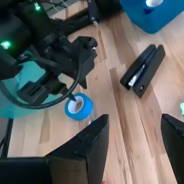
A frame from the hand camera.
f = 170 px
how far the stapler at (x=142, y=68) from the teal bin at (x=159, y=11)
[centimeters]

About 14.2 cm

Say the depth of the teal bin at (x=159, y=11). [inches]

About 14.0 in

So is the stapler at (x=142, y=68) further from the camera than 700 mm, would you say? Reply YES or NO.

NO

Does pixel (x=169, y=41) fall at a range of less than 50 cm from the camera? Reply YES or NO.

YES

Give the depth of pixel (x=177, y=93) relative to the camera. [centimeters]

About 30.3 cm

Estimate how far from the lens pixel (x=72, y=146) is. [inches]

About 2.7 in

